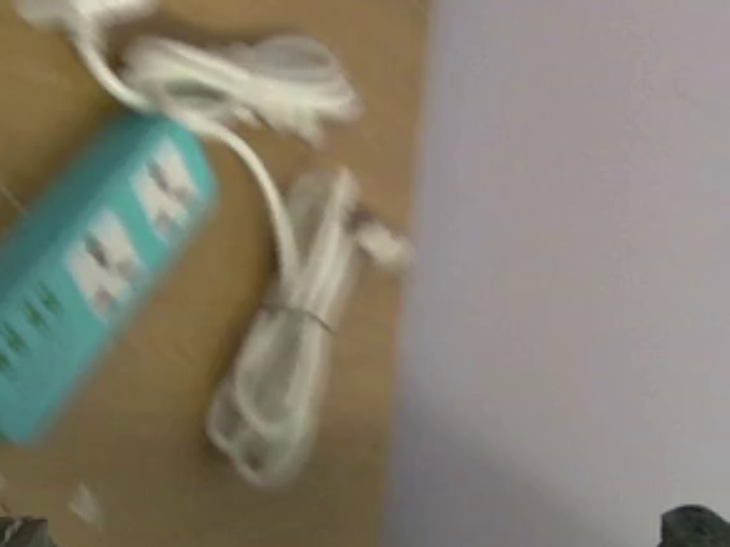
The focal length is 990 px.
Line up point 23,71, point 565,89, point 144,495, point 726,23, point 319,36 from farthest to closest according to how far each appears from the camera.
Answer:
point 565,89 → point 726,23 → point 319,36 → point 144,495 → point 23,71

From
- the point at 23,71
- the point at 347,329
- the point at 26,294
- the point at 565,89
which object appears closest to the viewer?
the point at 26,294

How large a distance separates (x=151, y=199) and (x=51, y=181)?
0.042 meters

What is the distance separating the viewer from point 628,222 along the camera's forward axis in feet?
2.438

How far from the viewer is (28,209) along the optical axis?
39.9cm

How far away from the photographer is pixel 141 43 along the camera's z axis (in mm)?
426

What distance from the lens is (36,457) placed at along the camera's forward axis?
0.416 m

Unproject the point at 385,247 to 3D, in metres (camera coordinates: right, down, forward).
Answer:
(0.013, -0.018, 0.667)

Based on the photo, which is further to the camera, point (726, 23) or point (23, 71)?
point (726, 23)

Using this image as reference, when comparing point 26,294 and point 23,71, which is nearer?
point 26,294

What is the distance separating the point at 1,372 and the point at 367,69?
38.3 centimetres

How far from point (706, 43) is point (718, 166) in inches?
3.72

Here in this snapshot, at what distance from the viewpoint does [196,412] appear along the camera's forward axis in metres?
0.521

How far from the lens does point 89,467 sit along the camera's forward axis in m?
0.446

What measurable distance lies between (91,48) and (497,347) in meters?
0.459

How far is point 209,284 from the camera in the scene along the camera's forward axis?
0.520 meters

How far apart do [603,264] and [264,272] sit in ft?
0.978

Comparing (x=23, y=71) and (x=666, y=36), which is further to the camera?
(x=666, y=36)

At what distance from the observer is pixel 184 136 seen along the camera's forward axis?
0.437 metres

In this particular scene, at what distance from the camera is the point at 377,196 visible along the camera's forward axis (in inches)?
27.55

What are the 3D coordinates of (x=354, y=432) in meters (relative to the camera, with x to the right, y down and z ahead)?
(-0.007, 0.111, 0.696)

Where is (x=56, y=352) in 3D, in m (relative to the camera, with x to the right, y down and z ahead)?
(-0.119, 0.030, 0.378)

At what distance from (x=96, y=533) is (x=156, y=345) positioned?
0.300 ft
